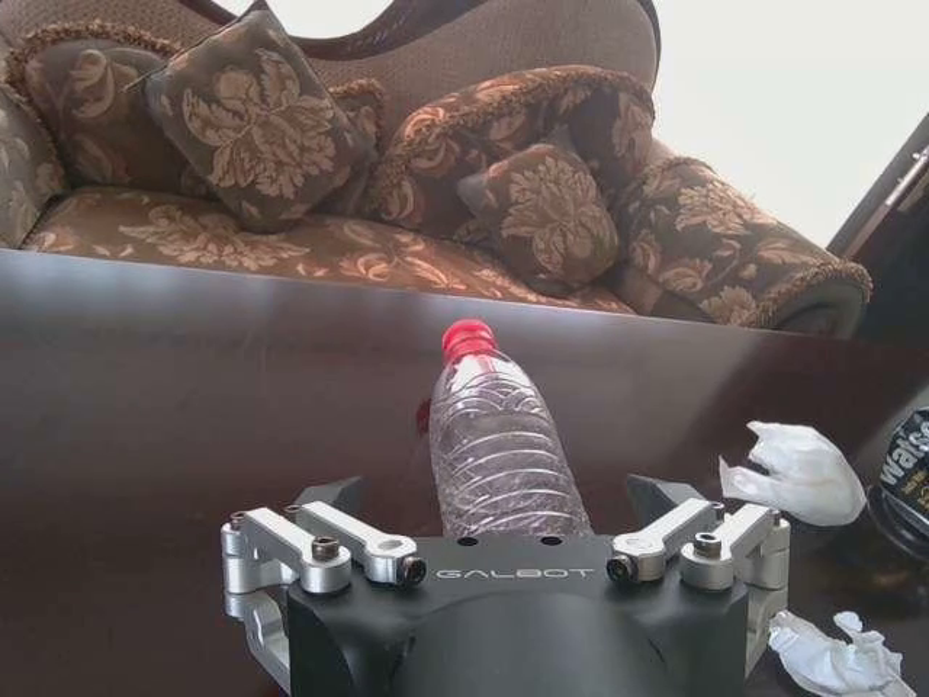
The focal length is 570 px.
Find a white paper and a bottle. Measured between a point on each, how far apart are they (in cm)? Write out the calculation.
White paper: pixel (828, 667), depth ≈ 25.9 cm
Bottle: pixel (501, 471), depth ≈ 23.9 cm
Gap across the image ≈ 17.7 cm
Depth gap = 25.9 - 23.9 = 2.0 cm
Distance = √(gap across the image² + depth gap²) = √(17.7² + 2.0²) = 17.8 cm
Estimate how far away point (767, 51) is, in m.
1.832
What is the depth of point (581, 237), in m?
1.356
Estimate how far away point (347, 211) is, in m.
1.308
